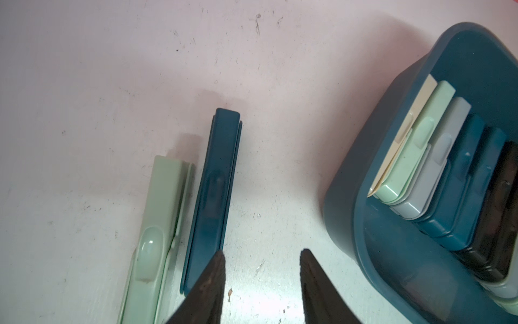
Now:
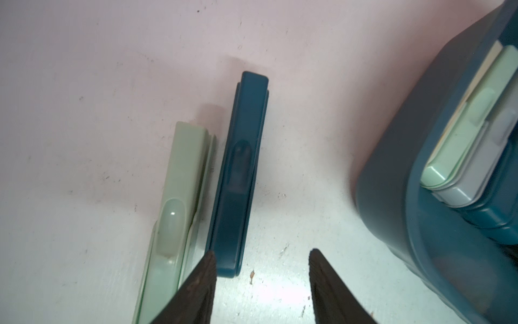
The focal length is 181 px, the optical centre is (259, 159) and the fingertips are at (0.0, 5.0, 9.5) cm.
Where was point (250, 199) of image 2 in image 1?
[224, 222]
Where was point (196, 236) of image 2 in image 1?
[174, 259]
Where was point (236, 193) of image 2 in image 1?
[211, 218]
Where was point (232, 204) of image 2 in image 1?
[207, 228]
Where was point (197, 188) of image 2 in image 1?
[174, 215]
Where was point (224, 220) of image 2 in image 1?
[200, 244]
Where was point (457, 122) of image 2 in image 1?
[404, 146]
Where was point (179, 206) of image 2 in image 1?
[158, 233]
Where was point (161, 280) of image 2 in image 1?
[140, 304]
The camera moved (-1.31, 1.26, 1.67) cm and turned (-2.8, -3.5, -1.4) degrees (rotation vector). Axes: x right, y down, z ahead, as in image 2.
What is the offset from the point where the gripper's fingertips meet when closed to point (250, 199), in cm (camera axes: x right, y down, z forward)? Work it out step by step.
In image 1: (224, 222)
Lens distortion: small
Corrected for the turn = (224, 222) rotated by (2.8, 3.5, 1.4) degrees = (234, 211)
Disparity in x = 234 − 250 = -16 px
Pixels from centre = 234 − 259 = -25 px
Depth = (focal length × move right − pixels from centre × move ahead) / disparity = (181 × (-1.31) − (-25) × 1.67) / (-16) = (-237.11 − (-41.75)) / (-16) = -195.36 / (-16) = 12.2 cm
Right of the camera ≈ -0.6 cm
Down from the camera ≈ 2.5 cm
Offset = (right, down, depth) − fingertips = (-0.6, 2.5, 12.2) − (0.0, 5.0, 9.5) = (-0.6, -2.5, 2.7) cm
Is that point where the fingertips would close? no
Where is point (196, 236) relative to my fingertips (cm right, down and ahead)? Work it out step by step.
In image 1: (174, 259)
Lens distortion: small
Corrected for the turn = (174, 259) rotated by (2.8, 3.5, 1.4) degrees = (187, 243)
Disparity in x = 187 − 196 = -9 px, too small to triangulate
Estimated depth ≈ 14.1 cm
Right of the camera ≈ -4.9 cm
Down from the camera ≈ 5.6 cm
Offset = (right, down, depth) − fingertips = (-4.9, 5.6, 14.1) − (0.0, 5.0, 9.5) = (-4.9, 0.6, 4.6) cm
Is that point where the fingertips would close? no
